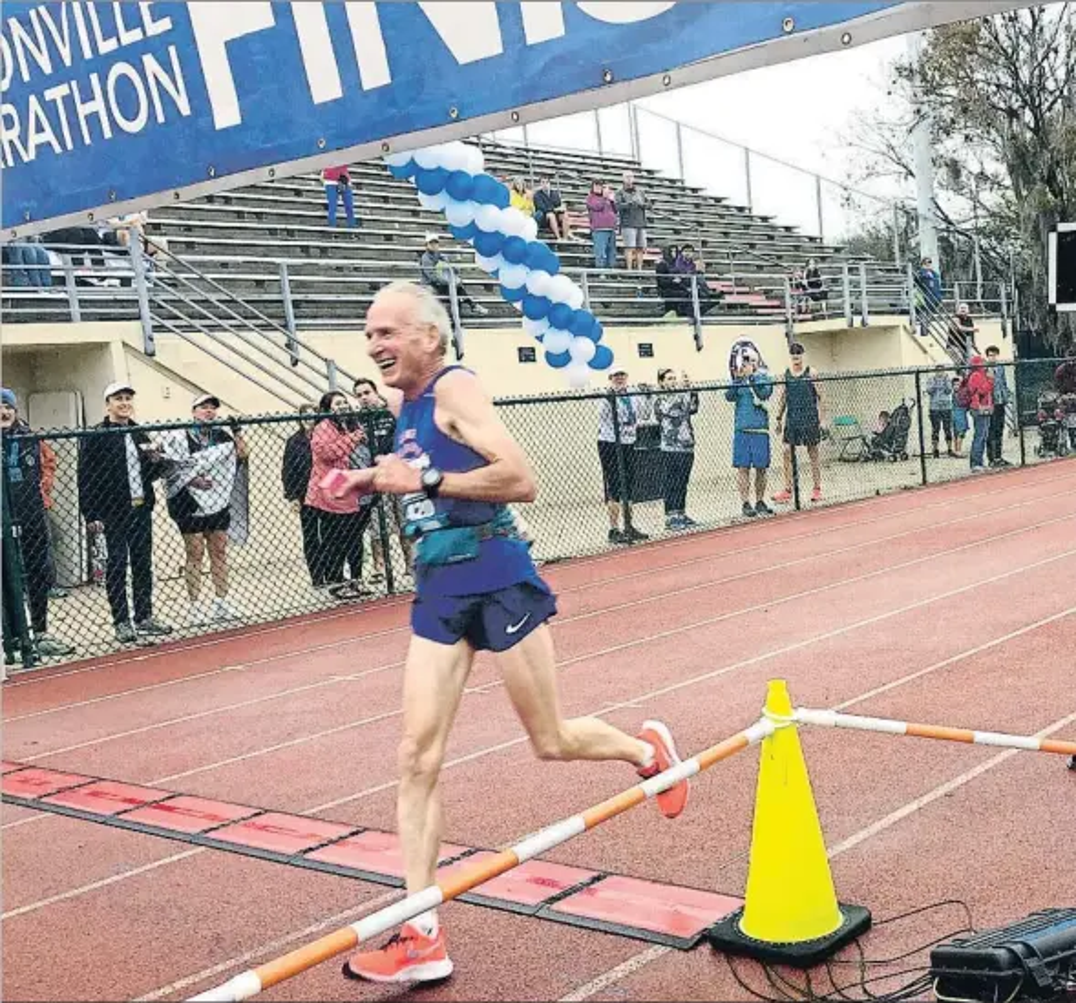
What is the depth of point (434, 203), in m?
9.609
